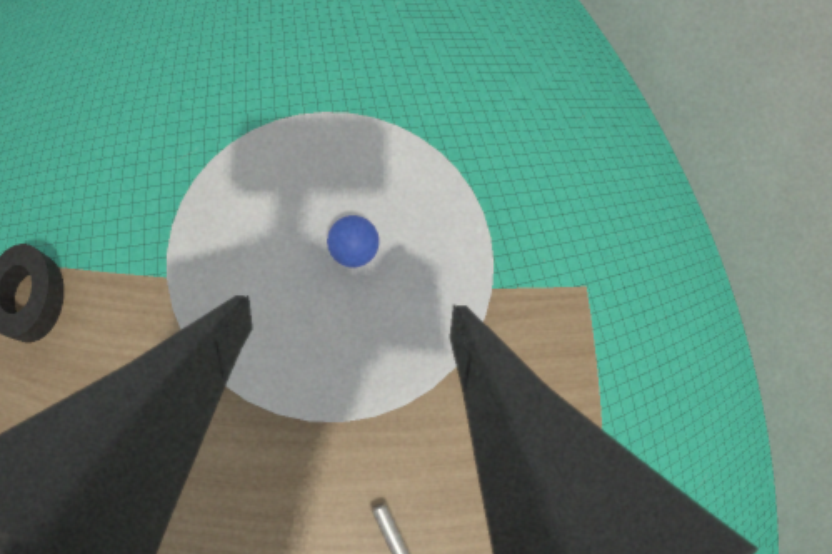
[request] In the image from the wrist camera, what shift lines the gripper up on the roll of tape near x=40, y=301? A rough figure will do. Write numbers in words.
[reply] Twenty centimetres left; three centimetres down
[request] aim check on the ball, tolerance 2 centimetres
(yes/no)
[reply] Yes
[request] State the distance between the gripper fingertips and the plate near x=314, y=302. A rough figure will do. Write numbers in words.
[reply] Ten centimetres
